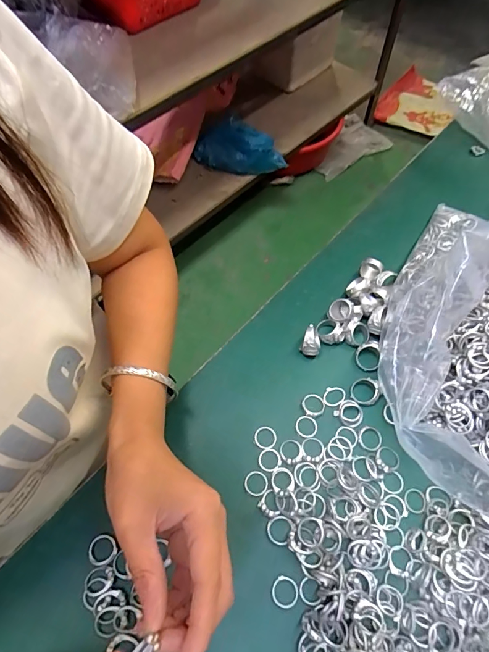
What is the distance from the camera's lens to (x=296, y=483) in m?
0.333

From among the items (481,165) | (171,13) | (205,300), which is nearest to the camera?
(481,165)

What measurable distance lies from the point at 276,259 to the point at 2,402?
116.1 cm

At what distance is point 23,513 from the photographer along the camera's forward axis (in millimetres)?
265

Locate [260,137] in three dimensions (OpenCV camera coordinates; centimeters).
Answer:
(4.7, -55.8, 113.9)

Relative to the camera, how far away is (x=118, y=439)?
260mm

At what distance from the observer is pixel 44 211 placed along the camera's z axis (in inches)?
8.07

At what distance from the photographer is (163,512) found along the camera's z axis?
0.729ft

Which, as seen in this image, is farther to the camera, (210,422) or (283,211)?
(283,211)

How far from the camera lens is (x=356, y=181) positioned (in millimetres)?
1465

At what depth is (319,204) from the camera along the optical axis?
1.402 meters

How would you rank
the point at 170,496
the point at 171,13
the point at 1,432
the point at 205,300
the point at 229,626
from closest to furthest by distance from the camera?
the point at 1,432 < the point at 170,496 < the point at 229,626 < the point at 171,13 < the point at 205,300

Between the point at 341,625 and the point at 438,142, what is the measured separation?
23.08 inches

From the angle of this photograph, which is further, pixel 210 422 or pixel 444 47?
pixel 444 47

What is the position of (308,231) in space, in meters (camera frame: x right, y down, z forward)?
(0.220, -0.324, 1.318)

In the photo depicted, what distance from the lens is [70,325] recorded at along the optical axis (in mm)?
235

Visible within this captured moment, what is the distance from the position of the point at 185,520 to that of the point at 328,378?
20.9 centimetres

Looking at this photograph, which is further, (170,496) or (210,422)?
(210,422)

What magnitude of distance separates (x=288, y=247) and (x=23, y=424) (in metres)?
1.191

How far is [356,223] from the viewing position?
483mm

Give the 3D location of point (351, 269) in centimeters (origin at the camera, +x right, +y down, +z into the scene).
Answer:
(12.1, -6.4, 43.7)

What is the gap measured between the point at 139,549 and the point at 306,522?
0.521 ft

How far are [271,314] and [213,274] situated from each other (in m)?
0.920
